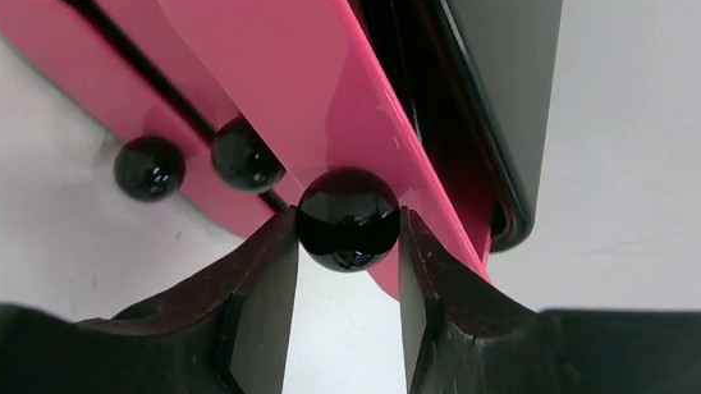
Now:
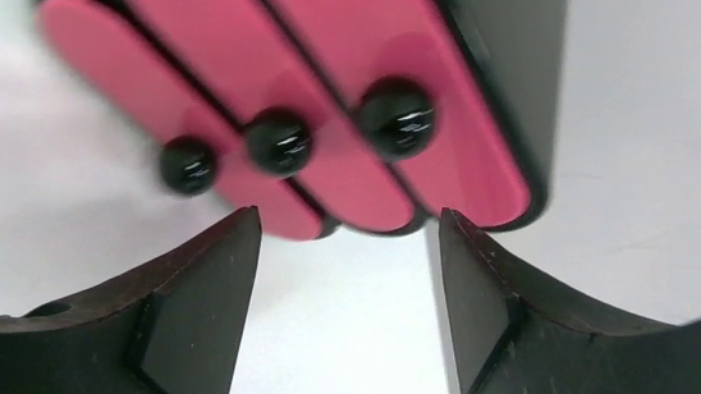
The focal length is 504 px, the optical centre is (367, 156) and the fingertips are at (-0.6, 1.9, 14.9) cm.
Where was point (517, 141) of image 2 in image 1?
[507, 166]
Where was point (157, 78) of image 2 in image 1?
[117, 75]
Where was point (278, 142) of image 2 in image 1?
[252, 155]
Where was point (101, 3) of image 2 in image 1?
out of view
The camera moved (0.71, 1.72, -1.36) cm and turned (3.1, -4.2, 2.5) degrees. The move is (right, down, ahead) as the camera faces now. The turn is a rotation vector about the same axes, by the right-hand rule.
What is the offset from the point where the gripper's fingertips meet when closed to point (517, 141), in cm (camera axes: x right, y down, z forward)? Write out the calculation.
In image 1: (507, 166)
Lens distortion: small
Corrected for the turn = (507, 166) rotated by (-3.1, 4.2, -2.5) degrees = (549, 187)
Shift in y = 187 - 141 = 46 px
Pixels from centre = 187 - 156 = 31 px
Depth = (focal length * move down - pixels from centre * move ahead) / shift = (504 * 1.72 - 31 * (-1.36)) / 46 = (866.88 - (-42.16)) / 46 = 909.04 / 46 = 19.8 cm
Right of the camera = (x - centre x) * depth / focal length = (517 - 367) * 19.8 / 504 = 5.9 cm
Down from the camera = (y - centre y) * depth / focal length = (141 - 156) * 19.8 / 504 = -0.6 cm
Offset = (right, down, depth) - fingertips = (5.9, -0.6, 19.8) - (-0.6, 1.9, 14.9) = (6.5, -2.5, 4.9) cm
If I closed now, would that point be between the fingertips? no
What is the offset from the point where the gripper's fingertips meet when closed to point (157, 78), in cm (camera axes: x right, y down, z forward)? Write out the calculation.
In image 1: (117, 75)
Lens distortion: small
Corrected for the turn = (117, 75) rotated by (-3.1, 4.2, -2.5) degrees = (160, 115)
Shift in y = 115 - 78 = 37 px
Pixels from centre = 115 - 156 = -41 px
Depth = (focal length * move down - pixels from centre * move ahead) / shift = (504 * 1.72 - (-41) * (-1.36)) / 37 = (866.88 - 55.76) / 37 = 811.12 / 37 = 21.9 cm
Right of the camera = (x - centre x) * depth / focal length = (157 - 367) * 21.9 / 504 = -9.1 cm
Down from the camera = (y - centre y) * depth / focal length = (78 - 156) * 21.9 / 504 = -3.4 cm
Offset = (right, down, depth) - fingertips = (-9.1, -3.4, 21.9) - (-0.6, 1.9, 14.9) = (-8.5, -5.3, 7.0) cm
If I closed now, would that point be between the fingertips? no
